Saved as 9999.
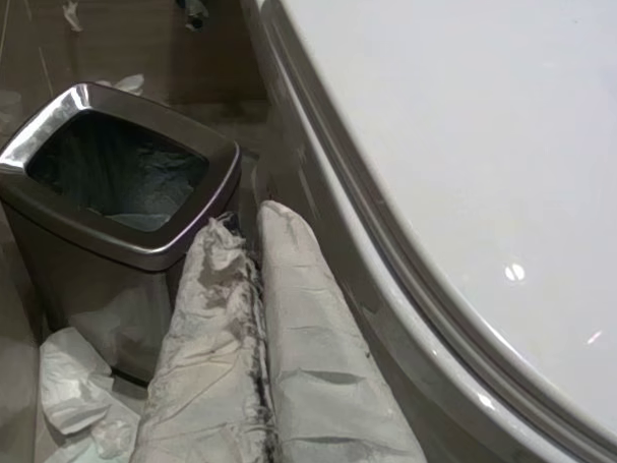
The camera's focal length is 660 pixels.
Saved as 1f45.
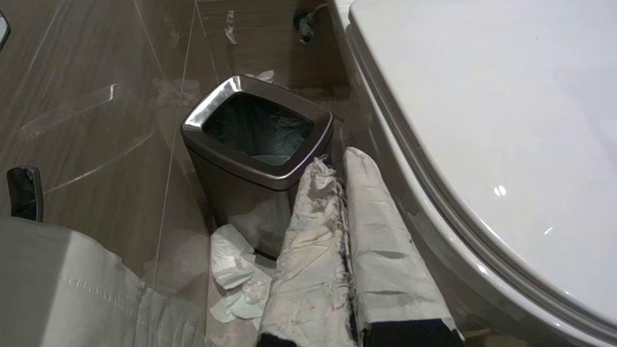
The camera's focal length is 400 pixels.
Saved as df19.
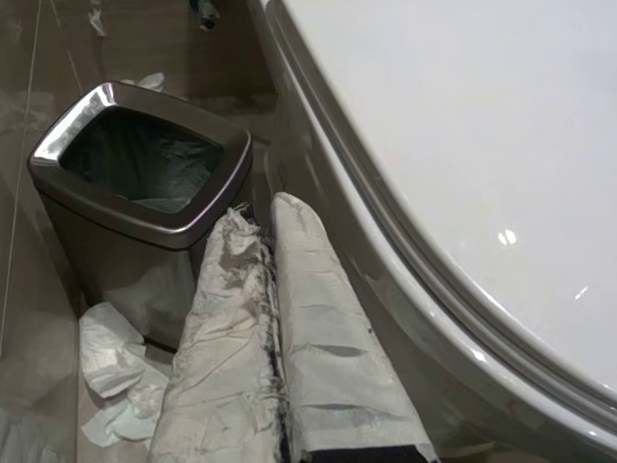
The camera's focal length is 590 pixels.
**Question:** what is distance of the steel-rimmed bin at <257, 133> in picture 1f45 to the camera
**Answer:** 76.3 centimetres

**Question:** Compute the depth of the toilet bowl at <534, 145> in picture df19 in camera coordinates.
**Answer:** 45.3 centimetres

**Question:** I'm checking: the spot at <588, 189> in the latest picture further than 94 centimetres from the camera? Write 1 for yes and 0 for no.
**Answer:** 0

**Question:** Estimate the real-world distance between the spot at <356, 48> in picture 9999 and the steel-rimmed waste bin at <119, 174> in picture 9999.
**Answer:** 34.0 centimetres

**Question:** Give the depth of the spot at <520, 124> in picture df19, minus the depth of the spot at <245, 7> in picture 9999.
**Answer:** -17.5 centimetres

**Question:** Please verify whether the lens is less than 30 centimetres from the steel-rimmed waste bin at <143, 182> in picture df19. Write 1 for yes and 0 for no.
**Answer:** 0

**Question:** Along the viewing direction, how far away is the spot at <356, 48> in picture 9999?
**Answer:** 51.3 centimetres

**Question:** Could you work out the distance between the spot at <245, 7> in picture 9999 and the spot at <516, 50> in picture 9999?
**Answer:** 24.9 centimetres

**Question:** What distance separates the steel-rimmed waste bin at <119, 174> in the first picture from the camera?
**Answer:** 73.5 centimetres

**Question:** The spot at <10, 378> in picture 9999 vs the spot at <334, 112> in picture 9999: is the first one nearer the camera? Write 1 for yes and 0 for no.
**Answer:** 0

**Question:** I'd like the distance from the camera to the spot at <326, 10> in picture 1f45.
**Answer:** 93.7 centimetres

